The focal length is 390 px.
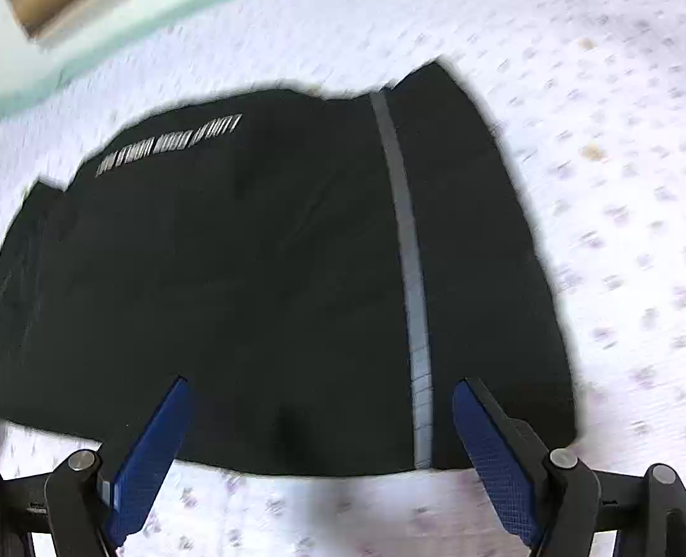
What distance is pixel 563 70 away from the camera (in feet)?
1.055

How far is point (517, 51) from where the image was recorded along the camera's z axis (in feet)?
1.173

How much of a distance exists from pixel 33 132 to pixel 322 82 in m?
0.847

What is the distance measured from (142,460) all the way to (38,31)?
47.57 inches

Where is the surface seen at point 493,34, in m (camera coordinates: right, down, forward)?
(0.192, -0.304, 0.390)

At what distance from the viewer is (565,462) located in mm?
70

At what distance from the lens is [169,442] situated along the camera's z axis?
0.089 m

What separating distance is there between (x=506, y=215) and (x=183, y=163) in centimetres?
22.3

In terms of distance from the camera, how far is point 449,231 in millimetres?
218

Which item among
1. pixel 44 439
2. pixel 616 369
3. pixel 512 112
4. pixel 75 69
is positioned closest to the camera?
pixel 616 369

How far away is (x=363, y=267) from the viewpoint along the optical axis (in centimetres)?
21.4

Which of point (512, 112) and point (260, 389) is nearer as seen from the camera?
point (260, 389)

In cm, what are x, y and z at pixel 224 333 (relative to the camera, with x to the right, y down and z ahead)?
(-6.4, 3.0, 20.3)

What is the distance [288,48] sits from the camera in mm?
507

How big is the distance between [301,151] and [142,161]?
13.5 cm

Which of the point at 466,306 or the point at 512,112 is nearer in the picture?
the point at 466,306

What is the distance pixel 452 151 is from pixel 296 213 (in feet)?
0.382

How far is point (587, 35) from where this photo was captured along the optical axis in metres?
0.341

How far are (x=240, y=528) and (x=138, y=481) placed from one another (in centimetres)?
13.7

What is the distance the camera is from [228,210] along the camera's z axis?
0.758 feet

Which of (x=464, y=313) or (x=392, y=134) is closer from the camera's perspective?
(x=464, y=313)

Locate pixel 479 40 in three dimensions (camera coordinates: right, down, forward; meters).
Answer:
(0.170, -0.289, 0.389)

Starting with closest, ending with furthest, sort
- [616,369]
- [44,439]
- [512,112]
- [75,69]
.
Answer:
[616,369]
[44,439]
[512,112]
[75,69]
